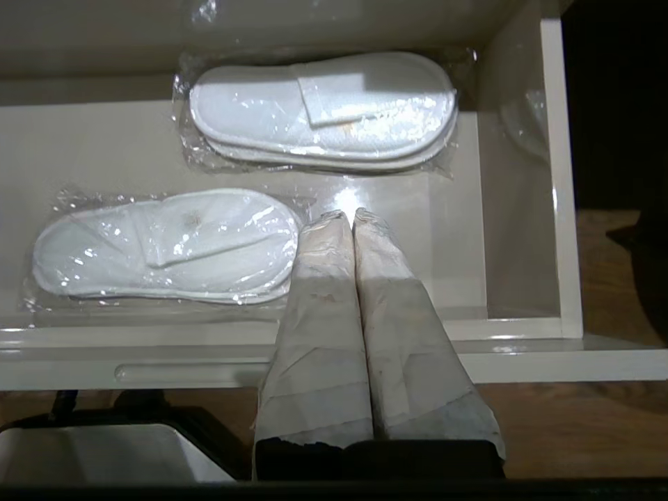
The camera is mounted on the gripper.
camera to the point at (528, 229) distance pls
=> 14.1 in.
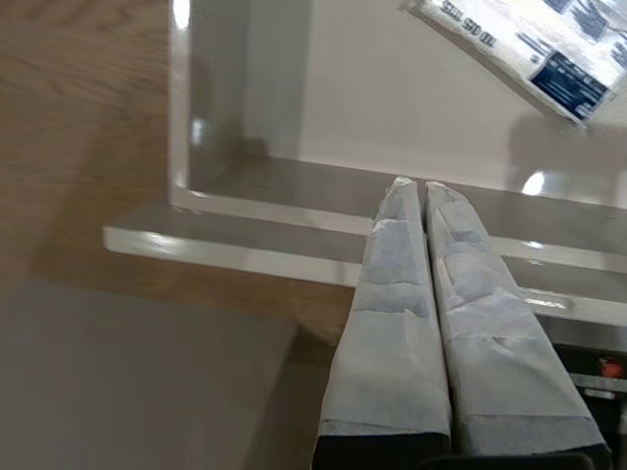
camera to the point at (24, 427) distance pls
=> 31.7 in.
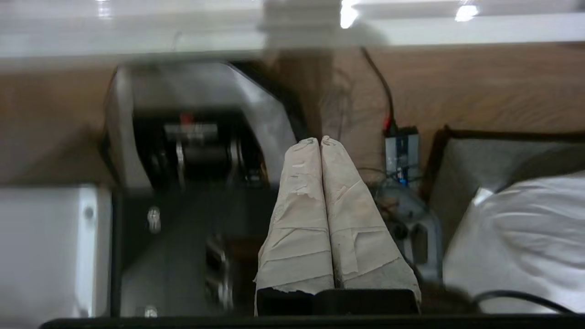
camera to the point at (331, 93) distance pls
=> 33.1 in.
